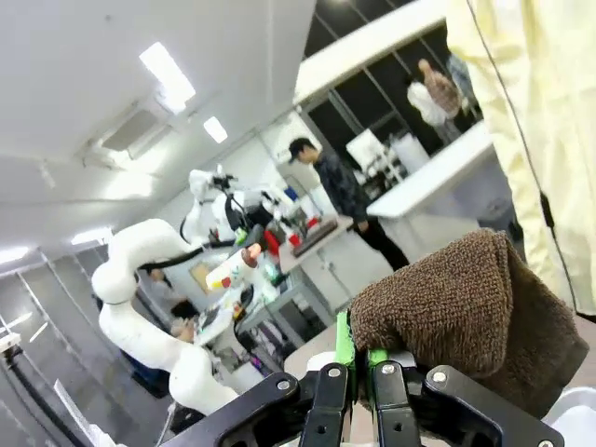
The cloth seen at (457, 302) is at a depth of 0.10 m.
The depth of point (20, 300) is 2.53 m.
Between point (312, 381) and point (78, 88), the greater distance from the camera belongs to point (78, 88).
